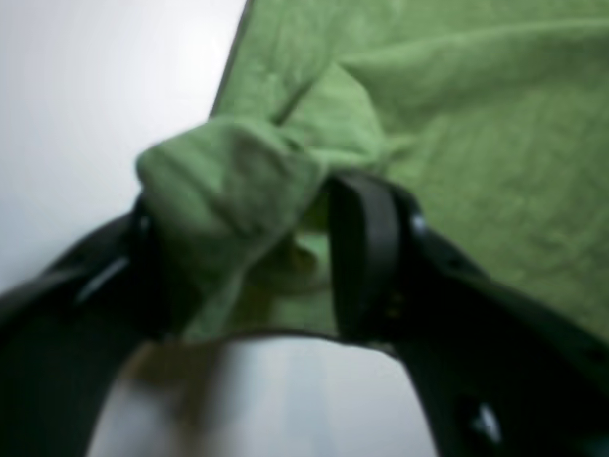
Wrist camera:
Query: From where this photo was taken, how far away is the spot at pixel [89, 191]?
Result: 12.9 cm
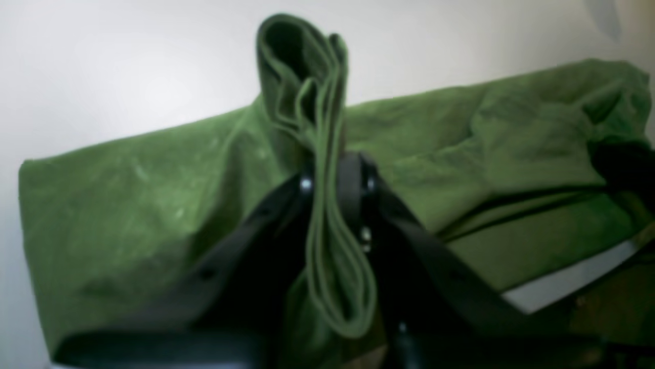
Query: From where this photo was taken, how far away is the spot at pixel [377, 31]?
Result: 23.1 cm
